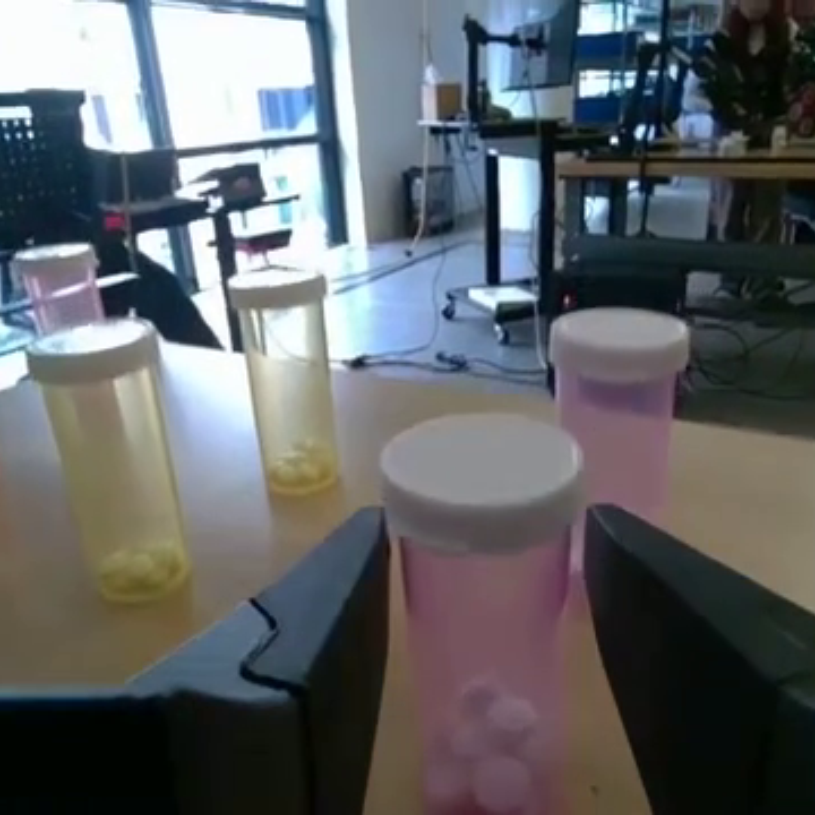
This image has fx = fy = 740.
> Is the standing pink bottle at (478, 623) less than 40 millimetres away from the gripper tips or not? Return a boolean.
True
